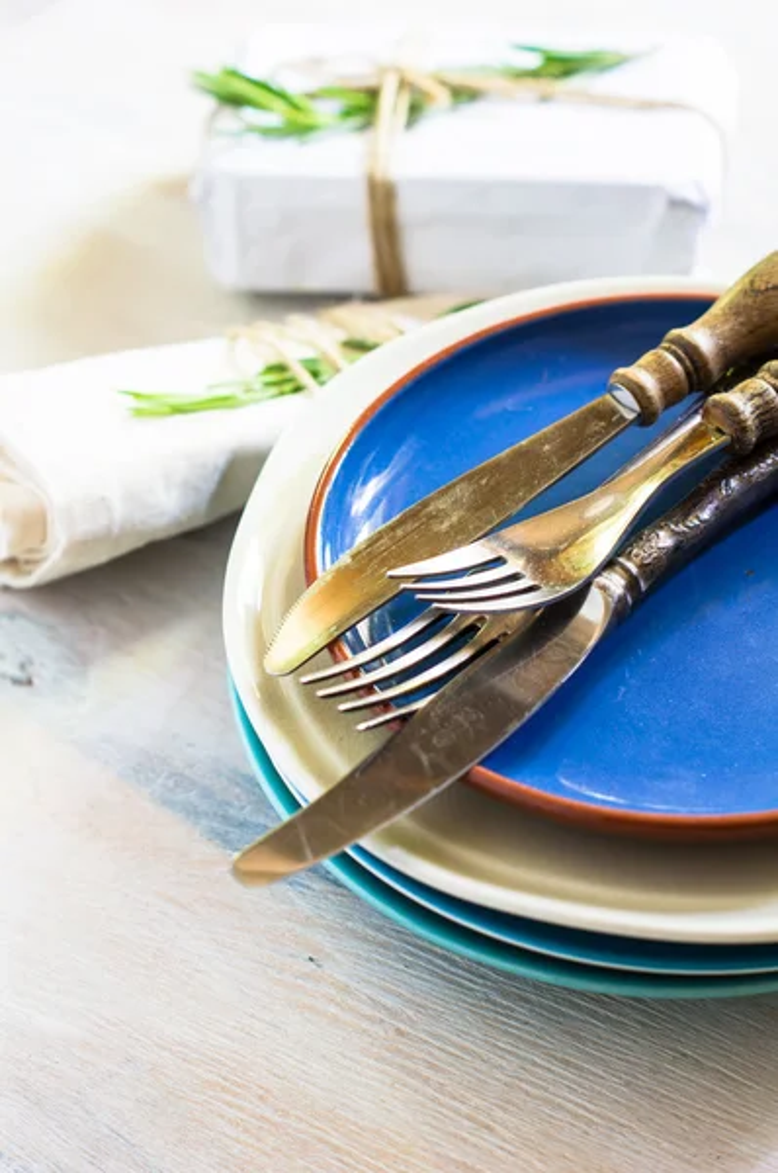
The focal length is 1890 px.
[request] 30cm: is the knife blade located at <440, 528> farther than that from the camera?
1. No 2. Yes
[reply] 2
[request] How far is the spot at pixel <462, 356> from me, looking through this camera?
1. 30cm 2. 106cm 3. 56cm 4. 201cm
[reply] 3
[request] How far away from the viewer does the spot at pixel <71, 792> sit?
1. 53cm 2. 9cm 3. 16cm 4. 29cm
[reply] 1
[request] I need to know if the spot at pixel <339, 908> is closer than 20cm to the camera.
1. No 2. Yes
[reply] 1
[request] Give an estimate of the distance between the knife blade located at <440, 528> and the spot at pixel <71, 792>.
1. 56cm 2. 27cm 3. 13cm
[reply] 3
